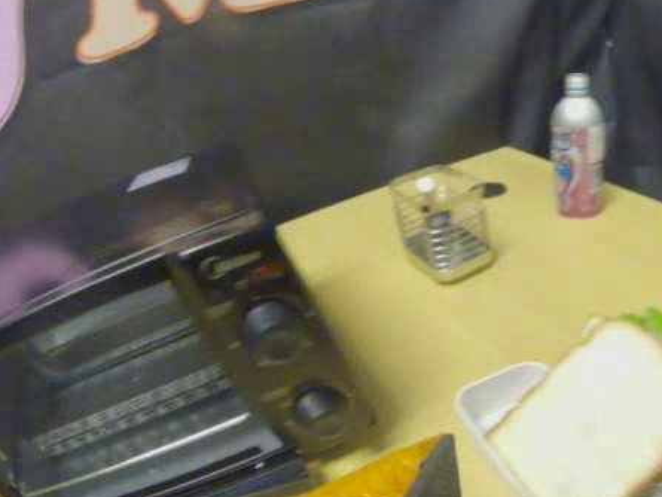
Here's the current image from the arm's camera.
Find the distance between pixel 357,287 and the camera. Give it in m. about 0.536 metres
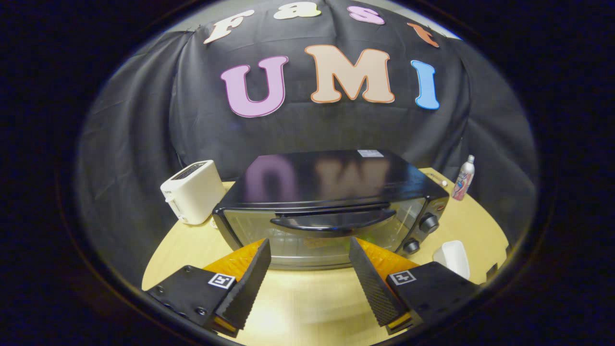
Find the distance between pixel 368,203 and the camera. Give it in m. about 0.162 metres
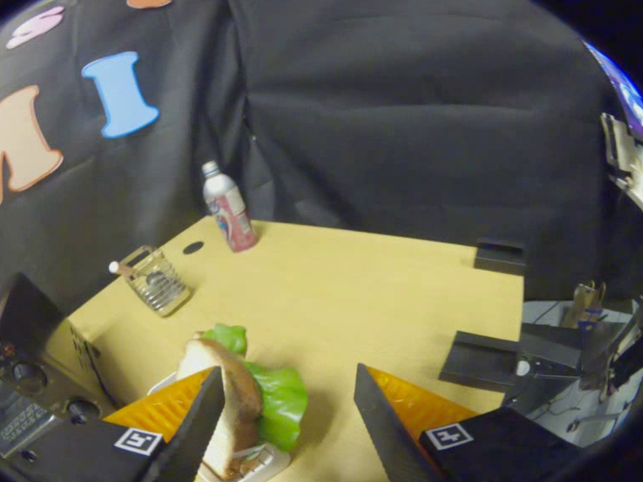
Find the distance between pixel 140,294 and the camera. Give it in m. about 0.355 metres
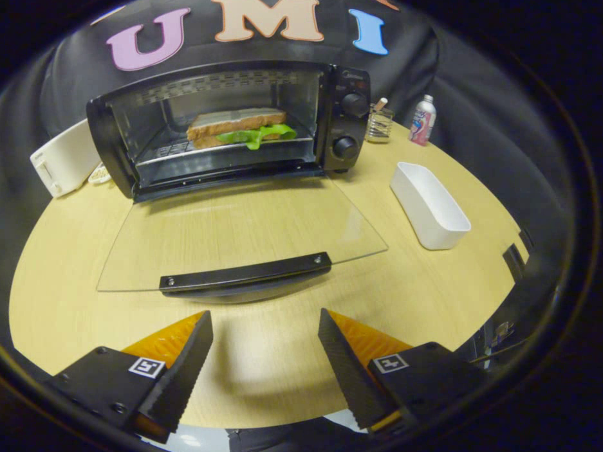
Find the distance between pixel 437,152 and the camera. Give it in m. about 0.545 metres
